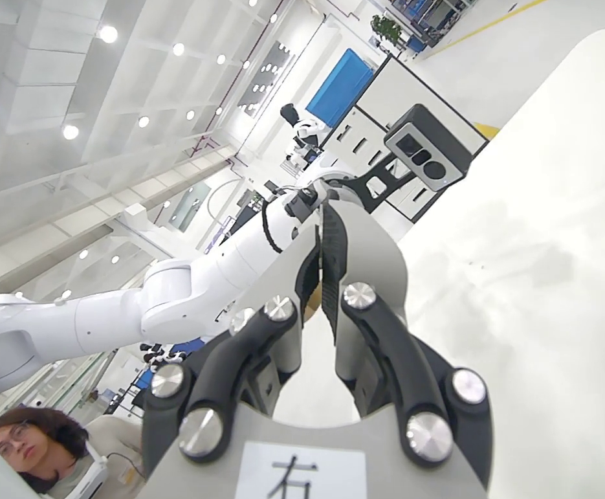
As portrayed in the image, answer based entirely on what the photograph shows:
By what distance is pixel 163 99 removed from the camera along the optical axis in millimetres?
4446

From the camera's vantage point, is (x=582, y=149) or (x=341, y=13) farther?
(x=341, y=13)

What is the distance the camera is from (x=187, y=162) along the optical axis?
5.841 meters

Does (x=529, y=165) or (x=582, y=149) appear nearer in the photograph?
(x=582, y=149)

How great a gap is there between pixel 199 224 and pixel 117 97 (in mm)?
2675

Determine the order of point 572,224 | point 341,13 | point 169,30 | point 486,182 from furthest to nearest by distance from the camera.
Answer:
point 341,13 → point 169,30 → point 486,182 → point 572,224

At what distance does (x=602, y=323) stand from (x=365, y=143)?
1.947 meters

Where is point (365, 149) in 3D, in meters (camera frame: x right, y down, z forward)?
(0.417, -0.679, 2.012)

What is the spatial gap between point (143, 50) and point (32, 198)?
2.312 metres

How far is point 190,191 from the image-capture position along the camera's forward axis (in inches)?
227.33

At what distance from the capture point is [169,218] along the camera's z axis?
5889mm

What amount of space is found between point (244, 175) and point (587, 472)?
19.496 feet

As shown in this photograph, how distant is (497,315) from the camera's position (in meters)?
0.303

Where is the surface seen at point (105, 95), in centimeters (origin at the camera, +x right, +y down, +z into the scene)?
(-244.7, -190.9, 352.4)

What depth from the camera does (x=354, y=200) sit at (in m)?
0.290

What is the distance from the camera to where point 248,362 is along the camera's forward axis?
0.074 m

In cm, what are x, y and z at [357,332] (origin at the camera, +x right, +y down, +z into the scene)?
(1.4, 2.1, 8.3)

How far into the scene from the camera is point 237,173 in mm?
5760

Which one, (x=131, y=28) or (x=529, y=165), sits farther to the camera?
(x=131, y=28)

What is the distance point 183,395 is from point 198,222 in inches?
243.67

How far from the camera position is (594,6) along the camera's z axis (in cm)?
161.7

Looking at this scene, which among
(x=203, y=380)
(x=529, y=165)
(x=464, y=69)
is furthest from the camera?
(x=464, y=69)

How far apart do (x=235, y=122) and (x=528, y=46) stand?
4811mm
